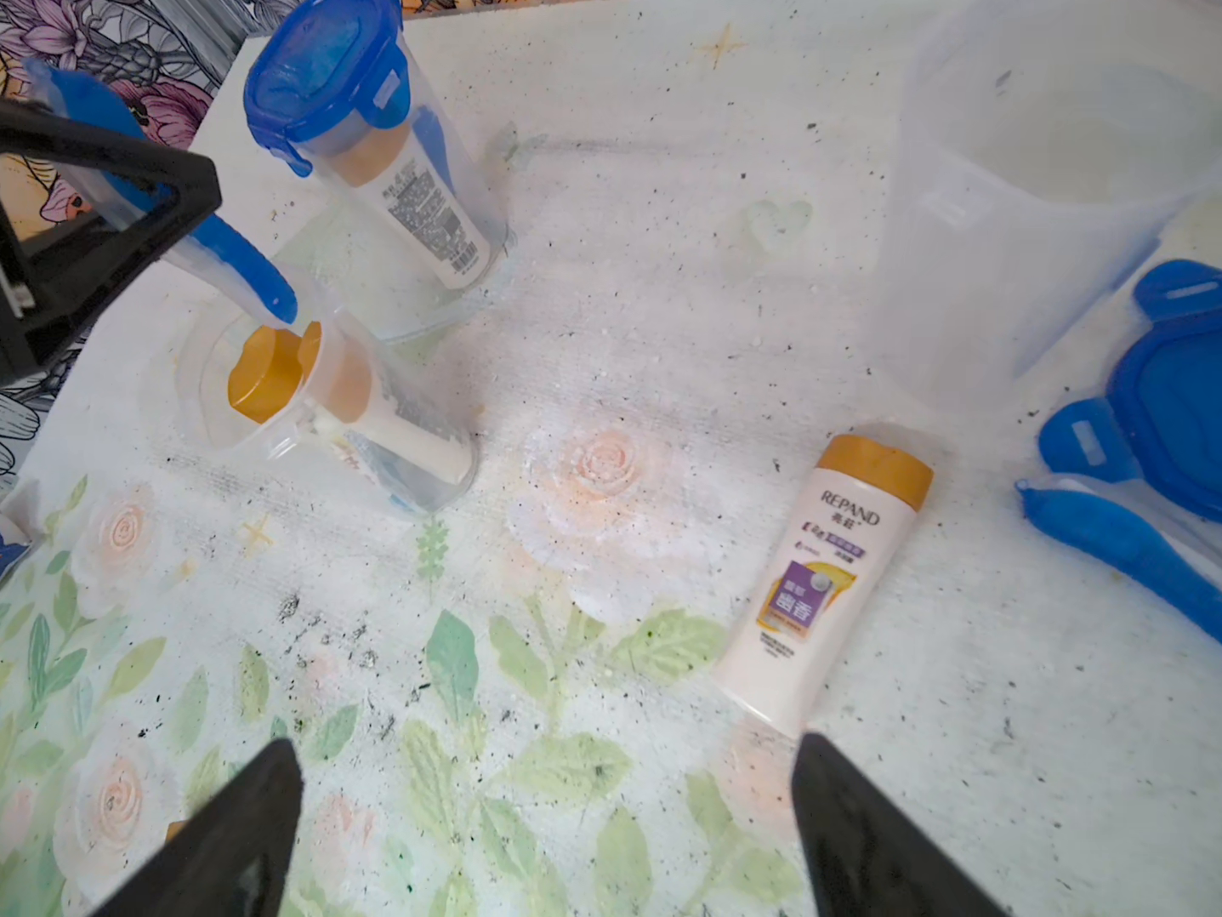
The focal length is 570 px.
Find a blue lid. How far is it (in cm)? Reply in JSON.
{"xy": [328, 69], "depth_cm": 26.3}
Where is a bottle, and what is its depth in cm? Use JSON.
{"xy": [855, 509], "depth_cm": 23.8}
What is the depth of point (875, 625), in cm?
24.3
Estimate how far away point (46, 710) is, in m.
0.411
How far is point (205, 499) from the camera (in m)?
0.417
